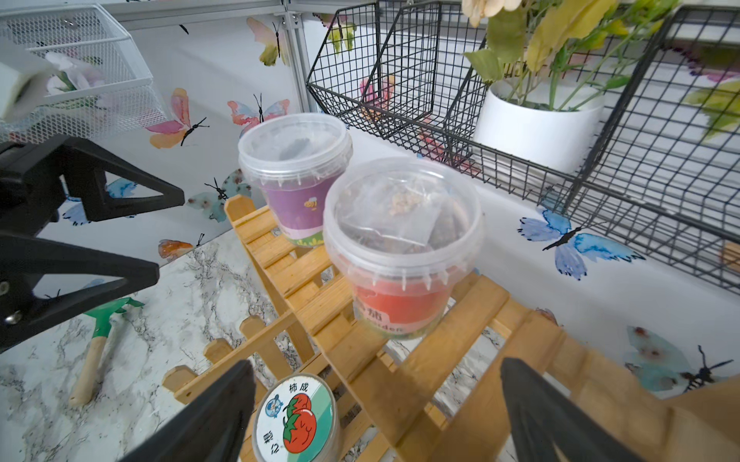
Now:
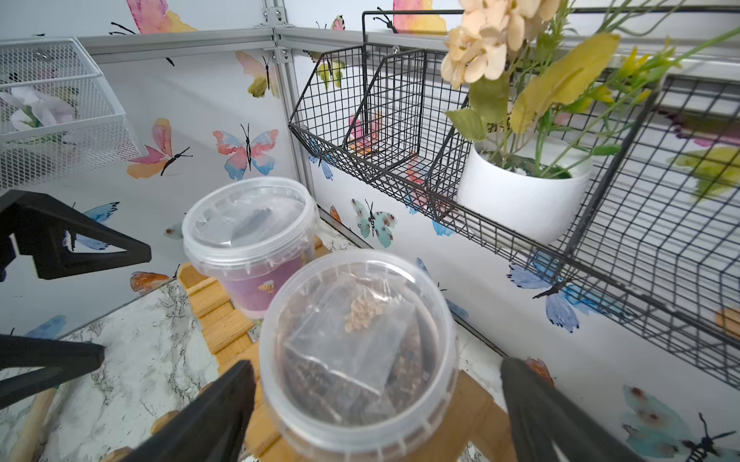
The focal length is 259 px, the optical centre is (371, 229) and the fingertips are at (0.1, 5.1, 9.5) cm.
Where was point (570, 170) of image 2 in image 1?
[582, 106]
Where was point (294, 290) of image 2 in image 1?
[343, 188]
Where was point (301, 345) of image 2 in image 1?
[355, 221]
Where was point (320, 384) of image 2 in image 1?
[374, 244]
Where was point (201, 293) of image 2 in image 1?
[246, 224]
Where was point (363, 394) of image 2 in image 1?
[410, 247]
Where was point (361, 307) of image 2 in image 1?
[401, 198]
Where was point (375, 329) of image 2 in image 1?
[414, 212]
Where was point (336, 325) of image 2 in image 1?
[382, 210]
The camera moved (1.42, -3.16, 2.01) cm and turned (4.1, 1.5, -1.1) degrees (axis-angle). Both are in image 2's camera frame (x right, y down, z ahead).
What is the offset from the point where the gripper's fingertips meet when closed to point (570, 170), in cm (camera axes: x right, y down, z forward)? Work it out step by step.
Match in image 1: (582, 106)
Lens distortion: small, but non-square pixels can throw off triangulation
Depth by eye ≈ 19.6 cm
Right of the camera ≈ 15.1 cm
Down from the camera ≈ -4.2 cm
From the fingertips = (right, down, depth) − fingertips = (15.1, -4.2, 19.6) − (0.1, 5.1, 9.5) = (15.0, -9.3, 10.1) cm
Is that point where the fingertips would close? no
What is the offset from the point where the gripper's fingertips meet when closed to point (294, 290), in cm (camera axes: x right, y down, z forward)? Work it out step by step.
Match in image 1: (343, 188)
Lens distortion: small, but non-square pixels can throw off triangulation
Depth by eye ≈ 9.9 cm
Right of the camera = (x − centre x) × depth / focal length = (294 − 371) × 9.9 / 259 = -2.9 cm
Down from the camera = (y − centre y) × depth / focal length = (290 − 229) × 9.9 / 259 = 2.3 cm
From the fingertips = (right, down, depth) − fingertips = (-2.9, 2.3, 9.9) − (0.1, 5.1, 9.5) = (-3.0, -2.8, 0.4) cm
Is that point where the fingertips would close? no
